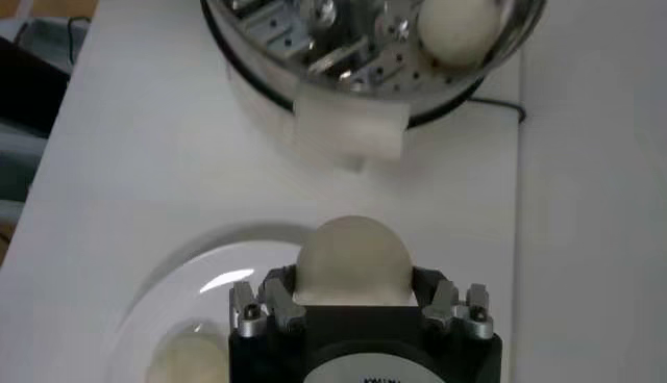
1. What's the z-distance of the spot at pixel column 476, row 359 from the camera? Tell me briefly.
The distance between the lens and the spot at pixel column 476, row 359 is 138 mm.
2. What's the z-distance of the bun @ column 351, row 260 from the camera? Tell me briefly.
The distance between the lens and the bun @ column 351, row 260 is 219 mm.
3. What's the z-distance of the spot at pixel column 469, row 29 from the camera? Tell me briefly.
The distance between the lens and the spot at pixel column 469, row 29 is 291 mm.
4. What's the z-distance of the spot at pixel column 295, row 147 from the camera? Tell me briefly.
The distance between the lens and the spot at pixel column 295, row 147 is 442 mm.
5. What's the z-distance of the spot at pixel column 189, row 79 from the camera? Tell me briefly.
The distance between the lens and the spot at pixel column 189, row 79 is 439 mm.
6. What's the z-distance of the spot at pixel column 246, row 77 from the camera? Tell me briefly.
The distance between the lens and the spot at pixel column 246, row 77 is 285 mm.
